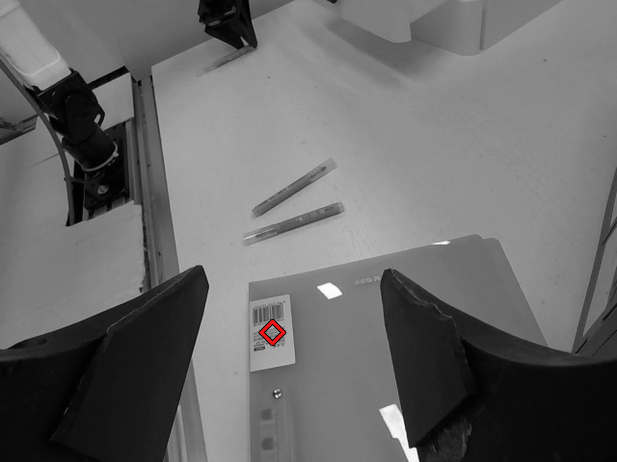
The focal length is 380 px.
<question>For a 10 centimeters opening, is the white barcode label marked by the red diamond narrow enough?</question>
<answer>yes</answer>
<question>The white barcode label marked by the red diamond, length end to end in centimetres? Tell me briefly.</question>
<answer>Somewhere around 6.8 centimeters.</answer>
